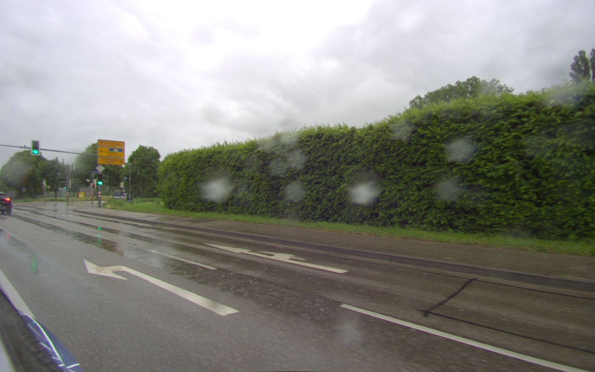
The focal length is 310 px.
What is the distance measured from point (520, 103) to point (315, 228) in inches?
273

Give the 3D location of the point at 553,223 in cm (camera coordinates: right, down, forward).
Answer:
(655, 94, 777)

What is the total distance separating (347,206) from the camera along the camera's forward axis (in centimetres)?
1172

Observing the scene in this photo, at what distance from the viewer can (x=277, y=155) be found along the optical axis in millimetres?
14054

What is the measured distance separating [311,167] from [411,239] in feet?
17.2

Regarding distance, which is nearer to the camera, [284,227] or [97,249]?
[284,227]

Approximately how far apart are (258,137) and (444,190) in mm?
9637

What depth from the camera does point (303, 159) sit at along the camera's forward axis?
42.3 feet

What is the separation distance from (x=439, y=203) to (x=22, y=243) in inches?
496

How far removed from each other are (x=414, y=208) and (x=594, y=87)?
518 centimetres

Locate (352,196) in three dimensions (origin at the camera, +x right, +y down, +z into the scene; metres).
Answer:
(2.19, 0.41, 11.37)

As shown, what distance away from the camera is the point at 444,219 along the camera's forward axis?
31.2 feet

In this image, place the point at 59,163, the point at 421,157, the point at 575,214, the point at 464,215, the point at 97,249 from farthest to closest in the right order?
the point at 59,163, the point at 97,249, the point at 421,157, the point at 464,215, the point at 575,214

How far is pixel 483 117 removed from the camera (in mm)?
8719

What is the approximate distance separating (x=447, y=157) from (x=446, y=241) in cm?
277

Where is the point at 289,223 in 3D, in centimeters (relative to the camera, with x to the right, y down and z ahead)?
(-12, 153, 1268)

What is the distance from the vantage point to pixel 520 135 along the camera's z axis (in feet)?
26.8

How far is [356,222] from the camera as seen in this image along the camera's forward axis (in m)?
11.5

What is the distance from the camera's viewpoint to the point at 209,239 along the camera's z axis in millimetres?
17481

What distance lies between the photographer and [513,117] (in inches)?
326

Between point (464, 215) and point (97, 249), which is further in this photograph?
point (97, 249)

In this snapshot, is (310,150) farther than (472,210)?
Yes

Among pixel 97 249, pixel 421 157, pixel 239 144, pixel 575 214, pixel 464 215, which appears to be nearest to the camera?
pixel 575 214
